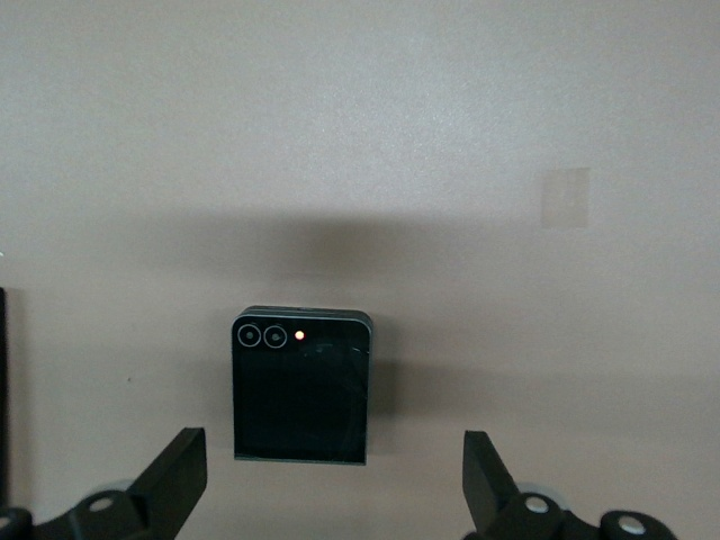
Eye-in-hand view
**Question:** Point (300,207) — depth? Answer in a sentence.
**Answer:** As far as I can tell, point (300,207) is 8.7 inches from the camera.

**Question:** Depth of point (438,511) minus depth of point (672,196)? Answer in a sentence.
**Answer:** The camera's distance to point (438,511) is greater than its distance to point (672,196) by 1.5 inches.

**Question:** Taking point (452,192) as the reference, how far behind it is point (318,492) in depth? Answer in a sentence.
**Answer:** Along the viewing axis, point (318,492) lies beyond point (452,192) by 1.4 inches.

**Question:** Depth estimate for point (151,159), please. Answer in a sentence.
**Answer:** The estimated depth of point (151,159) from the camera is 8.5 inches.

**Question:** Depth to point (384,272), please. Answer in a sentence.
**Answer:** Point (384,272) lies at roughly 8.9 inches from the camera.

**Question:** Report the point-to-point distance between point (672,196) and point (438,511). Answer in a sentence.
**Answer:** Measured in 3D, the distance from point (672,196) to point (438,511) is 8.3 inches.

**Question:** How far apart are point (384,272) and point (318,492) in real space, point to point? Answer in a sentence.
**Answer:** Measured in 3D, the distance from point (384,272) to point (318,492) is 5.3 inches.

